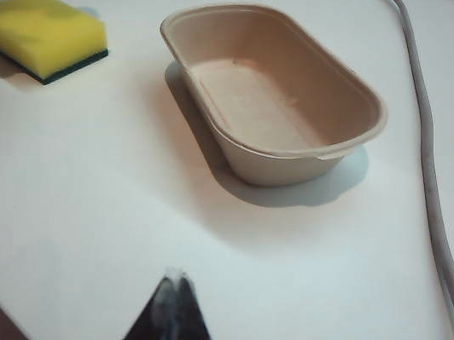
- Lateral shift needed to align the end effector with the sponge at column 37, row 28?
1. 0.14 metres left
2. 0.14 metres right
- 1
- Lateral shift needed to align the end effector with the lunch box at column 272, row 165?
1. 0.04 metres left
2. 0.04 metres right
- 2
- depth from camera for the lunch box at column 272, row 165
1. 0.37 metres
2. 0.22 metres
- 2
- Tell me whether the jaws would still fall short of the sponge at column 37, row 28 once pushed 0.2 metres along their axis.
1. Yes
2. No
- 1
